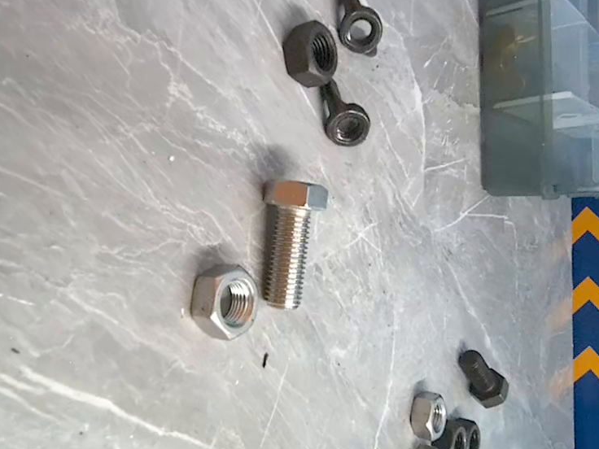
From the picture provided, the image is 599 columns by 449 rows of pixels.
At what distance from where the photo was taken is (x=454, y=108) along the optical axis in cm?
39.0

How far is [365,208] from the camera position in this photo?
297mm

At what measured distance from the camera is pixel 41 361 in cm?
15.9

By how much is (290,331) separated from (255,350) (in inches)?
0.92

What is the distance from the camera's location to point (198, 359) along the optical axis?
0.674ft

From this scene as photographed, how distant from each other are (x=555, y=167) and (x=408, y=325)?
0.17 m

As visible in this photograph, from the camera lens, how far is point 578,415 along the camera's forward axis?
720 millimetres

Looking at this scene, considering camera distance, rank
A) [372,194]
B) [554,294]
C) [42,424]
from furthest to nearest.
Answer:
[554,294] > [372,194] > [42,424]

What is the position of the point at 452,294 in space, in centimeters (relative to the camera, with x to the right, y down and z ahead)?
(10.6, 4.5, 38.6)

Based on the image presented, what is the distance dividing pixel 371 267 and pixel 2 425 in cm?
19.7

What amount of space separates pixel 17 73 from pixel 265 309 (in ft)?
0.42

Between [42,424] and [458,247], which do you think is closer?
[42,424]

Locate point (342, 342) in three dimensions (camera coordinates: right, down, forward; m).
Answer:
(0.021, 0.056, 0.279)

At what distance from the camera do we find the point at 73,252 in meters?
0.17

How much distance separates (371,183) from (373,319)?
0.229 feet

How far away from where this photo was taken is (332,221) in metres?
0.27

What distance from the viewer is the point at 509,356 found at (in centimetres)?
47.6

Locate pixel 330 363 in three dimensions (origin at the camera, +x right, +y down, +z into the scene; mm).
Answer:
(15, 64, 271)

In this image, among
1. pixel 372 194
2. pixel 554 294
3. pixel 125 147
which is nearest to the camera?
pixel 125 147

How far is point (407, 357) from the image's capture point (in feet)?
1.09

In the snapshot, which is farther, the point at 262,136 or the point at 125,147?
the point at 262,136

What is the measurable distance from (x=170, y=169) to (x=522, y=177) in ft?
0.99

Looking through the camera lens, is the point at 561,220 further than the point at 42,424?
Yes
